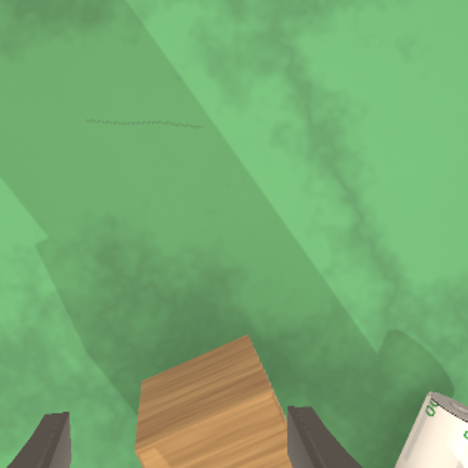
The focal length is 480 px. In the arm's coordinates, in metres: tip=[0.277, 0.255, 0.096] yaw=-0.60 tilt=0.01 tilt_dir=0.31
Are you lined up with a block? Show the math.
Block: at (212, 413)
Going straight down, the gripper lands at: (174, 344)
Gap right in the image ≈ 0.009 m
Gap up in the image ≈ -0.004 m
Image right, in the arm's axes = (cos(yaw), sin(yaw)) = (cos(-0.60), sin(-0.60)) = (0.825, -0.565)
Image up, in the arm's axes = (-sin(yaw), cos(yaw)) = (0.565, 0.825)
Move = gap right × image right + gap up × image up = 0.009 × (0.825, -0.565) + (-0.004) × (0.565, 0.825) = (0.005, -0.008) m
Target = tip + move = (0.277, 0.255) + (0.005, -0.008) = (0.282, 0.247) m
Distance to move = √(0.005² + (-0.008)²) = 0.009 m
Lined up (within 0.02 m)? 0.009 < 0.02, so yes
